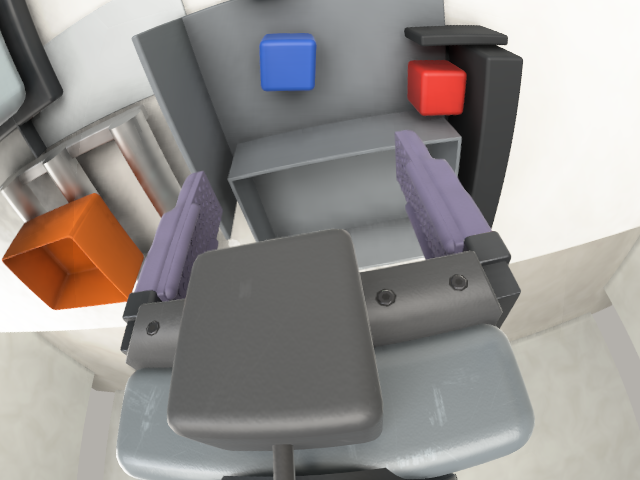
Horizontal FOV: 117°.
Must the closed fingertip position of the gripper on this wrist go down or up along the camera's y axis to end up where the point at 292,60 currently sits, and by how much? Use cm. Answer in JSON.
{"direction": "up", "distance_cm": 12.8}

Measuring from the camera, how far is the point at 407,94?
327mm

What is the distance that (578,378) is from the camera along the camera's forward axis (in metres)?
2.581

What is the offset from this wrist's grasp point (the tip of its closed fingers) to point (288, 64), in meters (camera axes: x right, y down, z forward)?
(-0.020, -0.125, 0.099)

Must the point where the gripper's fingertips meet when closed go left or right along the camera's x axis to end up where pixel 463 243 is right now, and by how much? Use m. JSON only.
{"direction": "right", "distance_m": 0.053}

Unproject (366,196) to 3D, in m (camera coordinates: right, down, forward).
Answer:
(0.063, -0.059, 0.421)

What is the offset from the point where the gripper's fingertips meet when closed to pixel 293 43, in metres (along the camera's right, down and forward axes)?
(-0.014, -0.140, 0.086)

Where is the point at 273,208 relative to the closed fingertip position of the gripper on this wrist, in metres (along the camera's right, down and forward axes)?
(-0.054, -0.009, 0.269)

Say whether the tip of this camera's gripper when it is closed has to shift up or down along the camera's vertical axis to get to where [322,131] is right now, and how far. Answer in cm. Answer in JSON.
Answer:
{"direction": "up", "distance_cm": 8.5}

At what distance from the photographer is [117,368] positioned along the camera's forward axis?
292.8 cm

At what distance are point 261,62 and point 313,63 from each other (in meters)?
0.048

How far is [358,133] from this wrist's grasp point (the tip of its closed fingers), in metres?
0.186

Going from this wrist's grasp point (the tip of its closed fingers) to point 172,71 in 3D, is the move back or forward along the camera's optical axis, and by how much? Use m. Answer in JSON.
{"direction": "forward", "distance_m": 0.071}

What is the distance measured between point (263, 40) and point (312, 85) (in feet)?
0.208

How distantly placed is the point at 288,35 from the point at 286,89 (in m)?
0.057

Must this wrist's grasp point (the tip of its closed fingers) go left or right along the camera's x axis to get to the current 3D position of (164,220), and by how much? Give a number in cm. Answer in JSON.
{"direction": "left", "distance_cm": 5.8}

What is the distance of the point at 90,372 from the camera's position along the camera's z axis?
3.014 meters

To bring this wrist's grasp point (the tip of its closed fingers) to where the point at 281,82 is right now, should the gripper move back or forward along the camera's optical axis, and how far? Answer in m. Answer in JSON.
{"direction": "forward", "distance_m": 0.111}

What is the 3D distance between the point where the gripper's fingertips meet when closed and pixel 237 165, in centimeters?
18.4

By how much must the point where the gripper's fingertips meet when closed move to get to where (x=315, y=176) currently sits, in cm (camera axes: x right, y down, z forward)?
(0.3, -4.6, 23.7)
